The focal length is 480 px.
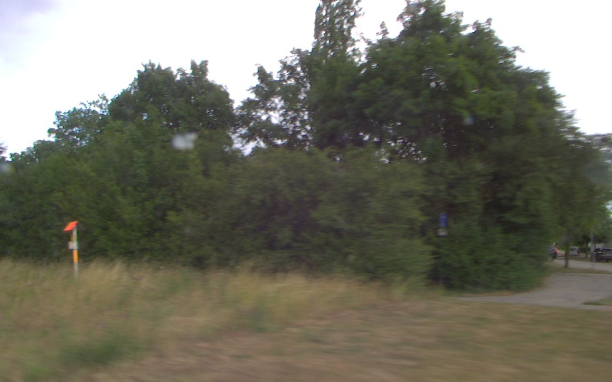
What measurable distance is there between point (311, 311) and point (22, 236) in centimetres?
1853

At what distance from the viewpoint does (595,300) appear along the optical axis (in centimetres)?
1570

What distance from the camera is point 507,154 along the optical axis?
709 inches

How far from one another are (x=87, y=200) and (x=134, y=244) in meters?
2.34

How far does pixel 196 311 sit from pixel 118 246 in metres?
11.7

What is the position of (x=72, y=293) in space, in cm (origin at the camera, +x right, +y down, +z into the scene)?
(-507, 215, 1017)

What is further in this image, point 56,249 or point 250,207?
point 56,249

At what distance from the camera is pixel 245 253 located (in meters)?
15.8

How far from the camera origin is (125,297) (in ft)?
29.6

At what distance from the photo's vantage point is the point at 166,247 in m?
17.9

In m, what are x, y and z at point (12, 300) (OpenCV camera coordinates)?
(-6.34, 2.28, 10.09)

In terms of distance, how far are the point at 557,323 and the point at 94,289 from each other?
982cm

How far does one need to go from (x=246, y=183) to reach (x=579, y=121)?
12227mm

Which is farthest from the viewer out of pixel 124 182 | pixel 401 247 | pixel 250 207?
pixel 124 182

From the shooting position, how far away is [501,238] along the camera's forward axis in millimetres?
18161

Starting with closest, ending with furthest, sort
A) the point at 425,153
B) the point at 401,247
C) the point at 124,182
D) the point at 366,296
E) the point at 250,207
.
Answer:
the point at 366,296, the point at 401,247, the point at 250,207, the point at 124,182, the point at 425,153

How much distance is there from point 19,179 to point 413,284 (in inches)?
901

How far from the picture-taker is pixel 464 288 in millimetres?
18170

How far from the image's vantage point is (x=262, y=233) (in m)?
15.4

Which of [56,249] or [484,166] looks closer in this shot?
[484,166]

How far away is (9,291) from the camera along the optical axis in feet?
36.6

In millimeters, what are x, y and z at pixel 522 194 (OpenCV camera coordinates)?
(7754, 135, 17311)

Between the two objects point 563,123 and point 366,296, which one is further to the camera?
point 563,123
